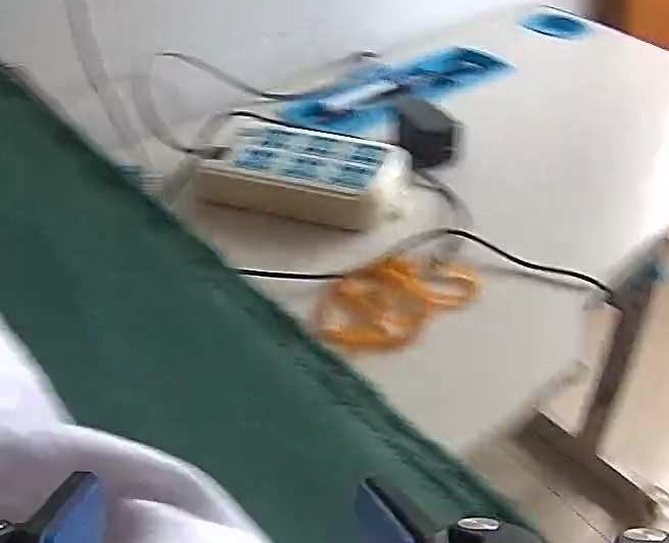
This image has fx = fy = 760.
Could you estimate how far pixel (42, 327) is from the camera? That's 29.9 cm.
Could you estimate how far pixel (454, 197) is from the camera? That's 52.5 cm.
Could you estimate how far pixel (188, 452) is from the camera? That's 25.1 cm.
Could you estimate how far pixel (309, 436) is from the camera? That's 25.8 cm.
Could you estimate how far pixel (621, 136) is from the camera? That's 62.7 cm.
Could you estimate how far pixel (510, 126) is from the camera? That's 62.1 cm.
